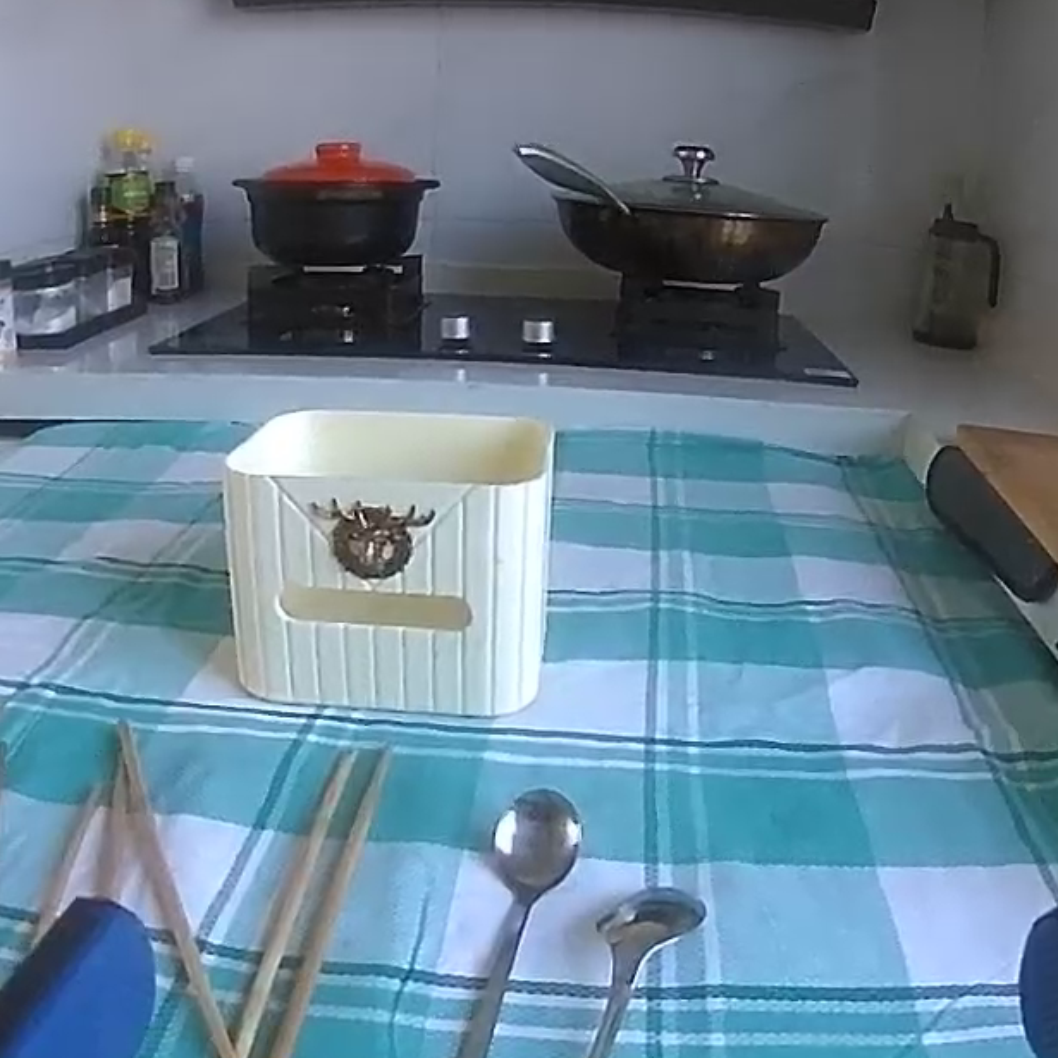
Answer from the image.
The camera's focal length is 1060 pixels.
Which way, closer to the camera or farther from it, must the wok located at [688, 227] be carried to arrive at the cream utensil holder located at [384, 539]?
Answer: Closer
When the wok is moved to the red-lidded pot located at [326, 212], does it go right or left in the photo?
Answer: Left
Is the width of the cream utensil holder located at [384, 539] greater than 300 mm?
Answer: No
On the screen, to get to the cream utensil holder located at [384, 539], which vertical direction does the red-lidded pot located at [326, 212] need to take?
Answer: Down
